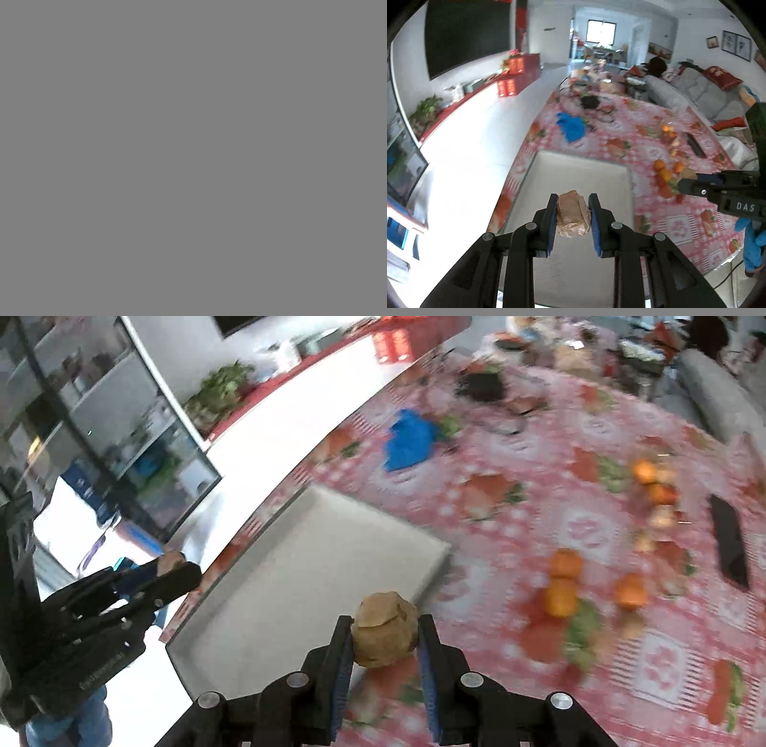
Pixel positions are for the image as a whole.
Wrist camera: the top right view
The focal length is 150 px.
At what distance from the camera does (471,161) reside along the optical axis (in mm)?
1021

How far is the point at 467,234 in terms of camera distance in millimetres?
636

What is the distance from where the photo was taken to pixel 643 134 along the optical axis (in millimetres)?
464

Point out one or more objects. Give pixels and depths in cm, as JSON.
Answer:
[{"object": "white tray", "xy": [553, 165], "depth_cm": 33.5}, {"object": "paper-wrapped fruit", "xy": [573, 214], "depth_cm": 10.3}]

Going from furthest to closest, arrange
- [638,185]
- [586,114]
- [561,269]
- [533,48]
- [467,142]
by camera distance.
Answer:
[533,48] → [467,142] → [586,114] → [638,185] → [561,269]

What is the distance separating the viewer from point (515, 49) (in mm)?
2190

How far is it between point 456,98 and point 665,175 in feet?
6.422

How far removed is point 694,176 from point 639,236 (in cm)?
14.1

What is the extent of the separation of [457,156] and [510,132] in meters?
0.591

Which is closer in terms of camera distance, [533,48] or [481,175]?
[481,175]

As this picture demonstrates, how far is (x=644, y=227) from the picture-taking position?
24.4 cm

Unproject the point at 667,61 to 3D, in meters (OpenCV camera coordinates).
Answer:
(2.376, -2.507, 2.392)

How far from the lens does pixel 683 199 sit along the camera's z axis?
0.945 feet

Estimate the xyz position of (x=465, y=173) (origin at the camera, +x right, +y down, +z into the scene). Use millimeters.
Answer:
(-861, 99, 930)

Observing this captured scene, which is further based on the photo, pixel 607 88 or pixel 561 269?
pixel 607 88

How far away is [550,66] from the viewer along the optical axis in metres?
3.706

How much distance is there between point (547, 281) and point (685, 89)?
2.765 meters

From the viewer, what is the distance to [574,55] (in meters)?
4.498
